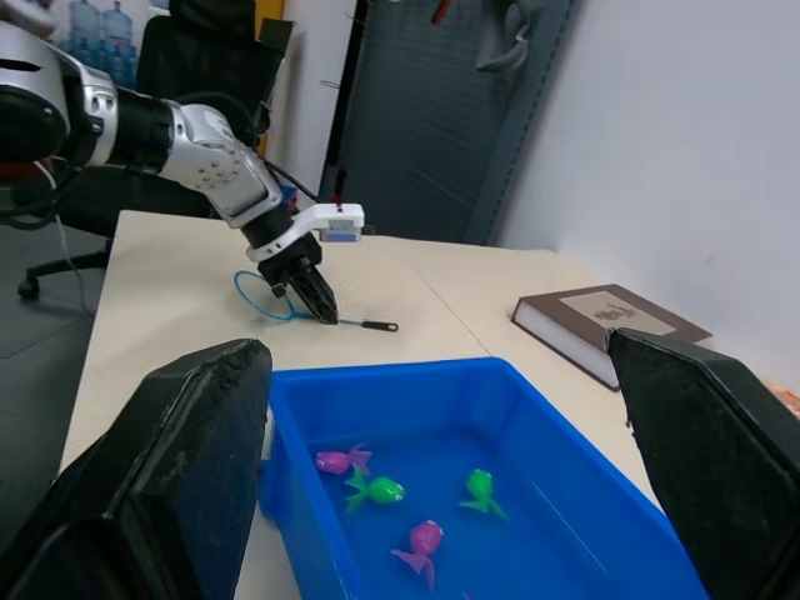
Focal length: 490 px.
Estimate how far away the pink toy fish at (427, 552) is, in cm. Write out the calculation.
Physical size: about 2.6 cm
Opposite edges: (414, 568), (443, 535)
Apparent size = sqrt((443 - 414)^2 + (568 - 535)^2) = 44 px
Depth = focal length * physical size / apparent size = 490 * 2.6 / 44 = 29.0 cm
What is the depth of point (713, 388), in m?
0.069
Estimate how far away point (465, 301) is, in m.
0.666
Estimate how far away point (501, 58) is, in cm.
101.3
